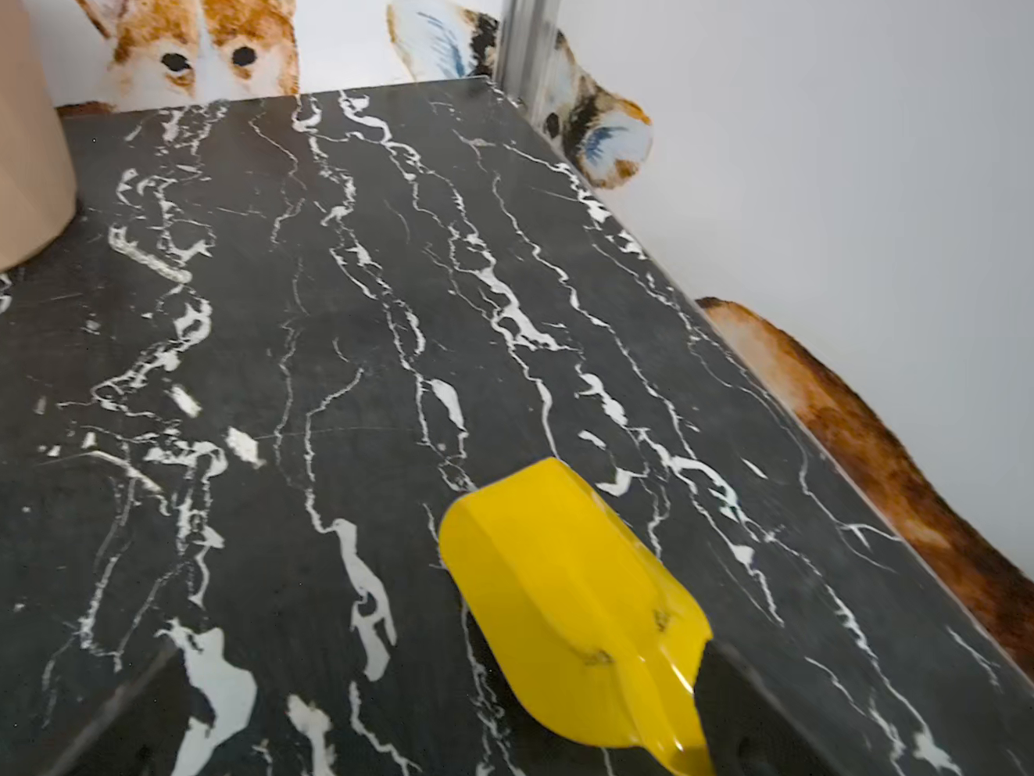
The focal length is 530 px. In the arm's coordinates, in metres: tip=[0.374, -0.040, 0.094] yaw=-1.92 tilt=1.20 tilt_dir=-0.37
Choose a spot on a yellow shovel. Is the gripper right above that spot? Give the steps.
Yellow shovel: at (594, 624)
Going straight down, the gripper lands at: (428, 744)
Gap right in the picture ≈ 0.047 m
Gap up in the picture ≈ 0.026 m
Picture right, in the arm's axes = (cos(yaw), sin(yaw)) = (cos(-1.92), sin(-1.92)) = (-0.342, -0.940)
Picture up, in the arm's axes = (-sin(yaw), cos(yaw)) = (0.940, -0.342)
Move = gap right * picture right + gap up * picture up = 0.047 * (-0.342, -0.940) + 0.026 * (0.940, -0.342) = (0.008, -0.053) m
New position = tip + move = (0.374, -0.040) + (0.008, -0.053) = (0.382, -0.093) m
Length of the move = sqrt(0.008^2 + (-0.053)^2) = 0.054 m
Lined up (within 0.02 m)? 0.054 >= 0.02, so no
